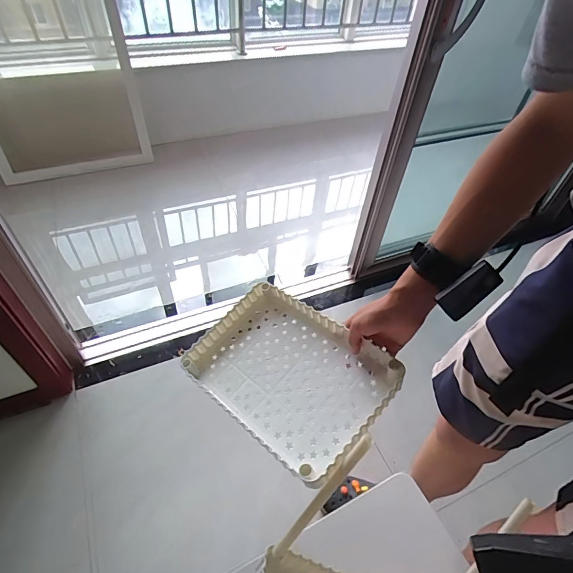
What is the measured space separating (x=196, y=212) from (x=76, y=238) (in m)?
0.83

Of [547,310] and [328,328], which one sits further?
[328,328]

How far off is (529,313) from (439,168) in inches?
41.37

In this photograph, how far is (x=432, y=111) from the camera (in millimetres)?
1121

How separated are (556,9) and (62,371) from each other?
4.457 ft

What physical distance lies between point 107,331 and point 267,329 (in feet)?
3.16

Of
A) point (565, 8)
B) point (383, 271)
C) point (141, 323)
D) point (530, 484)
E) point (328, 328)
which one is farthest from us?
point (383, 271)

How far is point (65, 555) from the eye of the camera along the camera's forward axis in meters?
0.92

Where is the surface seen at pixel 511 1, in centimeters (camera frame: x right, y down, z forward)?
(55.8, -70.9, 93.0)

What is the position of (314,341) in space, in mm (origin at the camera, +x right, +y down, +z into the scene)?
(44, 85, 585)

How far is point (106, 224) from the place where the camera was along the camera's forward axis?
2540 mm

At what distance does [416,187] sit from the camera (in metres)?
1.38

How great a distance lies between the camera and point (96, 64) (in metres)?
2.04

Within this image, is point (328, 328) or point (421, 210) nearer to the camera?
point (328, 328)

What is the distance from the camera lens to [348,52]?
237.9cm

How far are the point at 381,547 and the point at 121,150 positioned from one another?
90.22 inches

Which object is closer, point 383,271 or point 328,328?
point 328,328

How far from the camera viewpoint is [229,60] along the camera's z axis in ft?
6.74

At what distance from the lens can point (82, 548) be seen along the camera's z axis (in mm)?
943

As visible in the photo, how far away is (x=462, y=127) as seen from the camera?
1.25 m

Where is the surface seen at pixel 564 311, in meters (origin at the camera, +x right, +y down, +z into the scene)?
(0.307, 0.027, 0.413)

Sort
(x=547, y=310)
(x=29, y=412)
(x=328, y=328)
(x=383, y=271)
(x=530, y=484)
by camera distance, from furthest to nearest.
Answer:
(x=383, y=271)
(x=29, y=412)
(x=530, y=484)
(x=328, y=328)
(x=547, y=310)

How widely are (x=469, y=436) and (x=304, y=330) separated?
32.8 cm
